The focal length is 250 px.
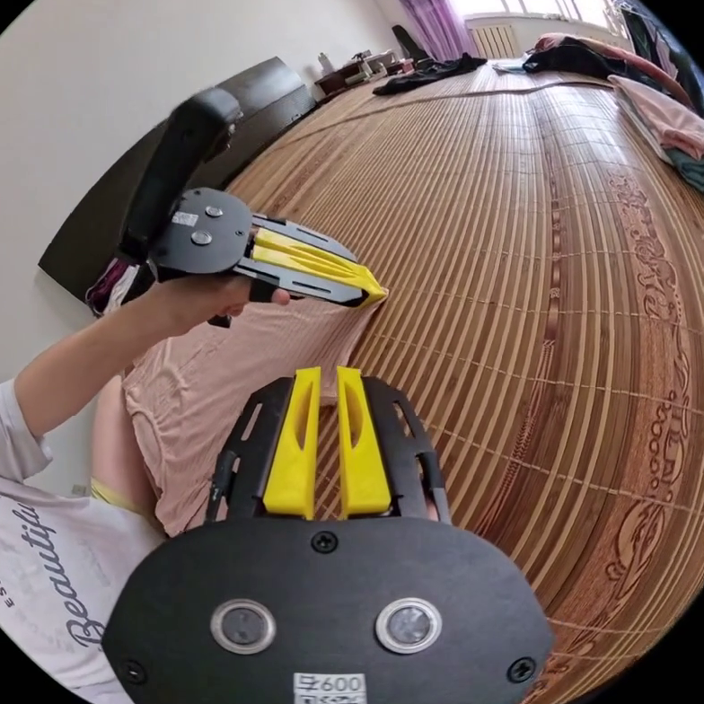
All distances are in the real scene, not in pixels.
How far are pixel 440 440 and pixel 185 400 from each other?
1.198 ft

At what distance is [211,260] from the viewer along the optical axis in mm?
133

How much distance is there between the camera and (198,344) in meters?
0.393

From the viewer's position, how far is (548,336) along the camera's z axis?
0.542 feet

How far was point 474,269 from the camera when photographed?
0.225 m

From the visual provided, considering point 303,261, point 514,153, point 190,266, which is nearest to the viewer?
point 190,266

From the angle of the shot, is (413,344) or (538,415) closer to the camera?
(538,415)

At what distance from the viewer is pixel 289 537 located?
0.148ft

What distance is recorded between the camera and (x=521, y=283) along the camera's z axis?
0.197 meters

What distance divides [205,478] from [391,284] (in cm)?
31.9

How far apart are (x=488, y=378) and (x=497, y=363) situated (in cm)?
1.4

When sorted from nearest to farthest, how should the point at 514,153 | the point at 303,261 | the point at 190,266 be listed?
1. the point at 190,266
2. the point at 303,261
3. the point at 514,153

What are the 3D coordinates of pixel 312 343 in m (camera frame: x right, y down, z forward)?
(-0.044, -0.009, 0.275)

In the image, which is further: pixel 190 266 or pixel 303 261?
pixel 303 261

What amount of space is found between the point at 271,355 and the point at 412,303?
174mm

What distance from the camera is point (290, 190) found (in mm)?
547

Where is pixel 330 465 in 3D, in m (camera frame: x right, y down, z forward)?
(-0.018, 0.097, 0.204)

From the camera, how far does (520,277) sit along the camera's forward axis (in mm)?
199

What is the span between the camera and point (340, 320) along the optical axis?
27.1cm

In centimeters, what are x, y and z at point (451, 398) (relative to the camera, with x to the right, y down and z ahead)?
(7.7, 3.6, 18.7)

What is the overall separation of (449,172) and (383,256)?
0.190 metres

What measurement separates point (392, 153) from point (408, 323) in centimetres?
40.8

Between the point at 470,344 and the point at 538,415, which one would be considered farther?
the point at 470,344
